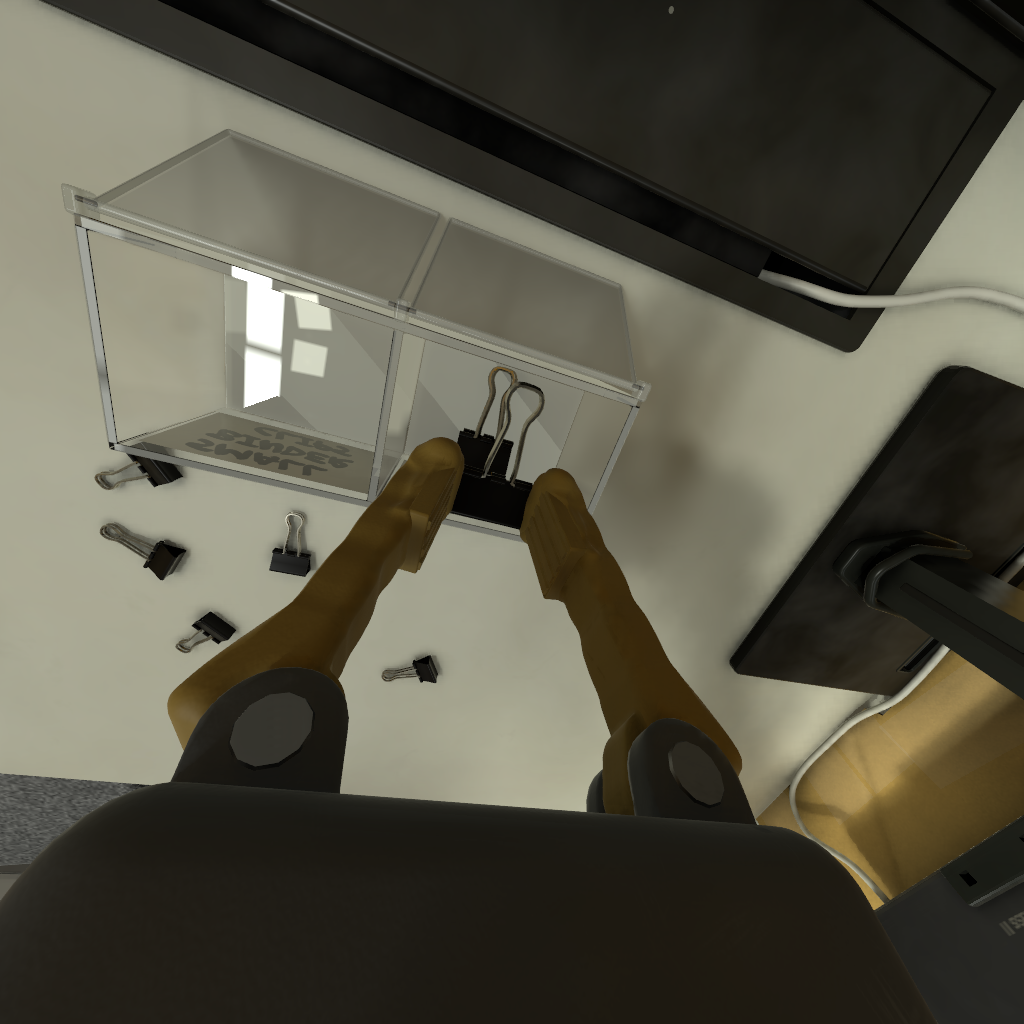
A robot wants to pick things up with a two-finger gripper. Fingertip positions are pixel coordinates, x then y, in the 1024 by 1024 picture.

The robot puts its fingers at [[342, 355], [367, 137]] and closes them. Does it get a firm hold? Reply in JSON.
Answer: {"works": true}

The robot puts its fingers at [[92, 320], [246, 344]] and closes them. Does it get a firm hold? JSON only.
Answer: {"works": true}

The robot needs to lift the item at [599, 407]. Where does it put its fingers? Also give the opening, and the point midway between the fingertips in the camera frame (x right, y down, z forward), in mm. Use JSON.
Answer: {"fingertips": [[366, 419], [432, 411]], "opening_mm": 27, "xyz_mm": [-47, -40, 155]}

